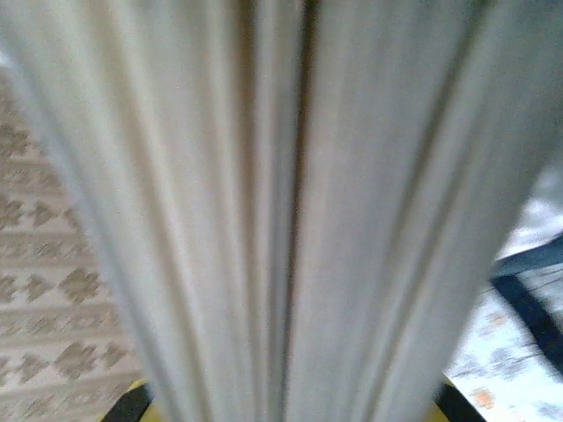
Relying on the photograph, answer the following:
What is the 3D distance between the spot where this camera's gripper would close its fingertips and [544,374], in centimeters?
26.0

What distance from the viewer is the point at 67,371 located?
640 mm

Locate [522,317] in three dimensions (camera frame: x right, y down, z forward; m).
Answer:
(0.184, 0.083, 0.263)

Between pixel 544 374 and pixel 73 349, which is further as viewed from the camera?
pixel 73 349

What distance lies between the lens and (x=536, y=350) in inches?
10.00

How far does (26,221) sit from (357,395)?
0.78 metres

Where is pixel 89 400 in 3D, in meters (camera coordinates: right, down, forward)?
(-0.373, 0.363, 0.649)

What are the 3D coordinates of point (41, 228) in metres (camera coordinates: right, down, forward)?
(-0.472, 0.034, 0.661)

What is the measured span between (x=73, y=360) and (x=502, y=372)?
2.318 ft

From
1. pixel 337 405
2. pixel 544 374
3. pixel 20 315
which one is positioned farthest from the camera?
pixel 20 315

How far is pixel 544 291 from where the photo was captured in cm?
25.1

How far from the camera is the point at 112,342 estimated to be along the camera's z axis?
687 millimetres

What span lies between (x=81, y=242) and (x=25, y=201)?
0.12 m

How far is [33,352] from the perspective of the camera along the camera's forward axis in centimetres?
62.0

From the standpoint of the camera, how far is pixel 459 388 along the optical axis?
303 millimetres

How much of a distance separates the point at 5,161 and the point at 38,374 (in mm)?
404

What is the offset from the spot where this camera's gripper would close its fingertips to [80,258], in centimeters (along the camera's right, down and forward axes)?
(-41.1, 6.1, 59.2)

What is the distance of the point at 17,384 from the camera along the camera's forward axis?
1.969 ft

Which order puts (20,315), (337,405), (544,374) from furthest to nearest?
1. (20,315)
2. (544,374)
3. (337,405)

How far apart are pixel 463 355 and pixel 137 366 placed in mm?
641

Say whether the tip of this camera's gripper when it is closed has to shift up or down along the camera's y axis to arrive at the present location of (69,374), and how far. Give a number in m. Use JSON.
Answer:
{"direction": "down", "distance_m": 0.274}

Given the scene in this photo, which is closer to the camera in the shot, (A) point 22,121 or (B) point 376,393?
(B) point 376,393

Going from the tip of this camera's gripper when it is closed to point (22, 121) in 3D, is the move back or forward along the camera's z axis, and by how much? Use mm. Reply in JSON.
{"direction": "forward", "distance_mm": 583}

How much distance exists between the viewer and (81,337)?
0.66 meters

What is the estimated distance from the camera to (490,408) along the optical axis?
11.03 inches

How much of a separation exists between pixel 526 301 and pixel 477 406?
0.10 meters
